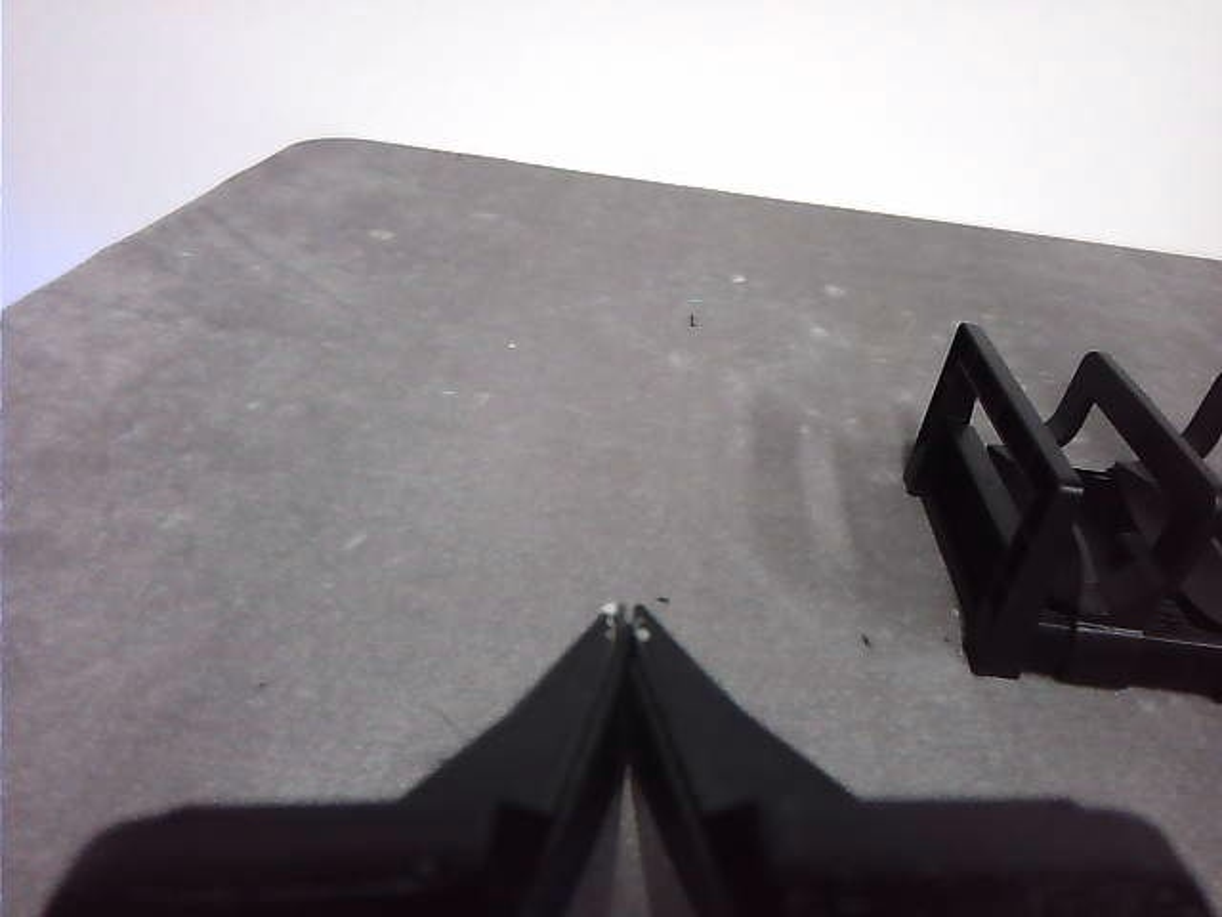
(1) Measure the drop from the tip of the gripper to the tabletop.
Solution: The drop is 11.5 centimetres.
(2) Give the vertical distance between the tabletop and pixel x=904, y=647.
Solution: It's 0.0 centimetres up.
